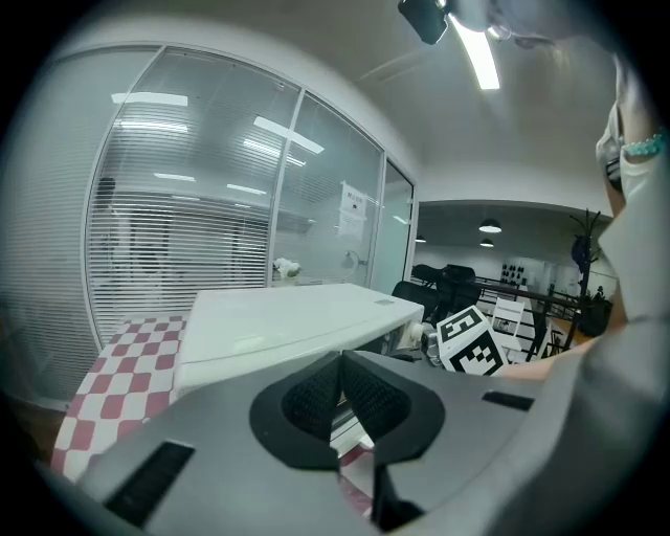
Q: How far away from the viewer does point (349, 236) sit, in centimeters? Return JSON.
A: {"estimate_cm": 135.7}
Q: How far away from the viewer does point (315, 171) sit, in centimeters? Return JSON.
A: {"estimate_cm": 102.6}
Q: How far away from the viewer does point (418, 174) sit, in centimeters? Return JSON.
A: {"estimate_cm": 208.5}
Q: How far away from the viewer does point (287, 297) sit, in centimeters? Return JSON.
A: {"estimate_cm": 30.3}
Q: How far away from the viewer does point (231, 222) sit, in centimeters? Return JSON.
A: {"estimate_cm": 75.7}
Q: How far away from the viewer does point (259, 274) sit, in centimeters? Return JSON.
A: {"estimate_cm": 90.2}
